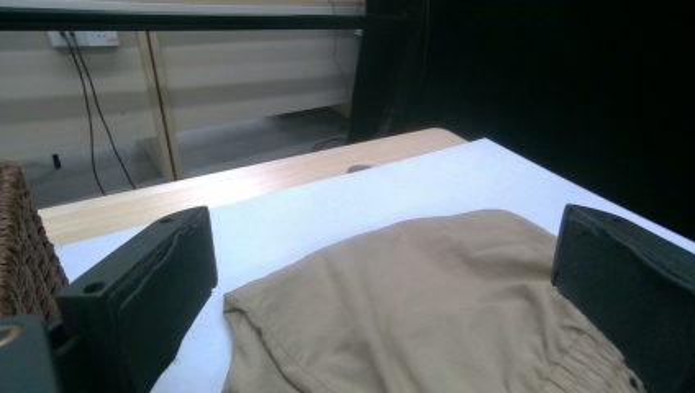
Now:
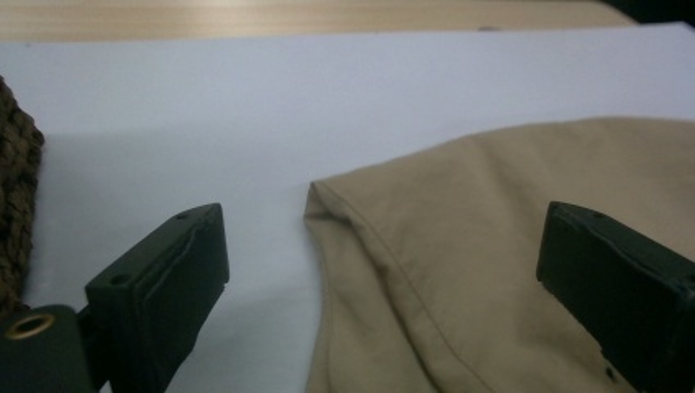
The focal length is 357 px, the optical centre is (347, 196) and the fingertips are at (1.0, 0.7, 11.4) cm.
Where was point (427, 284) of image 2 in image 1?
[283, 333]
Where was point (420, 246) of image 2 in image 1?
[280, 315]
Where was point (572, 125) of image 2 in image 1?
[382, 230]
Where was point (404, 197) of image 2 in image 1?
[274, 292]
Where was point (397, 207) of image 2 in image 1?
[267, 298]
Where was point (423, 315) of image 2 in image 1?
[279, 347]
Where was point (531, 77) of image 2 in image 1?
[373, 200]
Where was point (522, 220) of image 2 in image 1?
[339, 292]
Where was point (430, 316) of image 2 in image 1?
[282, 348]
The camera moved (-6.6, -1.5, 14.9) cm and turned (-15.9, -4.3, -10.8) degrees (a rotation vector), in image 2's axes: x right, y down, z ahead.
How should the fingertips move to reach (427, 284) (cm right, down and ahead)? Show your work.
Match in image 1: (283, 333)
Lens distortion: small
Without the rotation = (283, 333) rotated by (15.9, 4.3, 10.8) degrees = (299, 217)
Shift in x = 299 - 427 = -128 px
Pixels from centre = 299 - 347 = -48 px
Depth = (focal length * move right - pixels from centre * move ahead) / shift = (357 * (-6.6) - (-48) * 14.9) / (-128) = (-2356.2 - (-715.2)) / (-128) = -1641 / (-128) = 12.8 cm
Right of the camera = (x - centre x) * depth / focal length = (427 - 347) * 12.8 / 357 = 2.9 cm
Down from the camera = (y - centre y) * depth / focal length = (284 - 196) * 12.8 / 357 = 3.2 cm
Offset = (right, down, depth) - fingertips = (2.9, 3.2, 12.8) - (1.0, 0.7, 11.4) = (1.9, 2.5, 1.4) cm
Would closing now pinch that exact spot? no
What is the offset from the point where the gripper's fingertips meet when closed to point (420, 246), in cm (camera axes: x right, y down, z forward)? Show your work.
Match in image 1: (280, 315)
Lens distortion: small
Without the rotation = (280, 315) rotated by (15.9, 4.3, 10.8) degrees = (299, 200)
Shift in x = 299 - 420 = -121 px
Pixels from centre = 299 - 347 = -48 px
Depth = (focal length * move right - pixels from centre * move ahead) / shift = (357 * (-6.6) - (-48) * 14.9) / (-121) = (-2356.2 - (-715.2)) / (-121) = -1641 / (-121) = 13.6 cm
Right of the camera = (x - centre x) * depth / focal length = (420 - 347) * 13.6 / 357 = 2.8 cm
Down from the camera = (y - centre y) * depth / focal length = (246 - 196) * 13.6 / 357 = 1.9 cm
Offset = (right, down, depth) - fingertips = (2.8, 1.9, 13.6) - (1.0, 0.7, 11.4) = (1.8, 1.2, 2.2) cm
Would closing now pinch that exact spot? no
